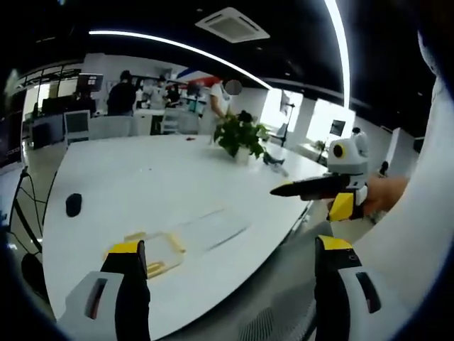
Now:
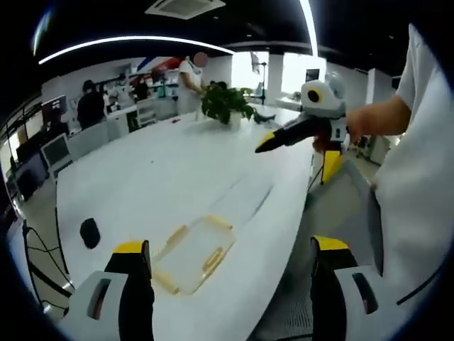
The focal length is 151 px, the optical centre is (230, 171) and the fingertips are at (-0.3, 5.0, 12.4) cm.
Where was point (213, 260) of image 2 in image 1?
[151, 269]
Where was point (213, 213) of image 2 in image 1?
[173, 233]
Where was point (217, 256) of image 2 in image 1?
[156, 267]
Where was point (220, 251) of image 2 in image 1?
[161, 265]
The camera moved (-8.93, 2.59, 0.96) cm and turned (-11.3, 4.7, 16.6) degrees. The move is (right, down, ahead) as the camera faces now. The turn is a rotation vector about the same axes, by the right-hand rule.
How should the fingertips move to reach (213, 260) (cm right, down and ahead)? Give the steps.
Match in image 1: (151, 269)
Lens distortion: too large to triangulate
Estimated depth ≈ 24.1 cm
Right of the camera ≈ -3.1 cm
Down from the camera ≈ 16.4 cm
Offset = (right, down, depth) - fingertips = (-3.1, 16.4, 24.1) - (-0.3, 5.0, 12.4) = (-2.8, 11.4, 11.7) cm
Between the fingers? no
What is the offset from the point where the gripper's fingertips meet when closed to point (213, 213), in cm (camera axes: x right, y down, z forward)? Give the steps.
Match in image 1: (173, 233)
Lens distortion: noticeable, but triangulation still works here
Corrected for the turn = (173, 233) rotated by (11.3, -4.7, -16.6) degrees = (178, 217)
Shift in x = 178 - 213 = -35 px
Pixels from centre = 178 - 230 = -52 px
Depth = (focal length * move right - pixels from centre * move ahead) / shift = (151 * (-8.93) - (-52) * 0.96) / (-35) = (-1348.43 - (-49.92)) / (-35) = -1298.51 / (-35) = 37.1 cm
Right of the camera ≈ -4.5 cm
Down from the camera ≈ 10.8 cm
Offset = (right, down, depth) - fingertips = (-4.5, 10.8, 37.1) - (-0.3, 5.0, 12.4) = (-4.2, 5.8, 24.7) cm
Between the fingers? no
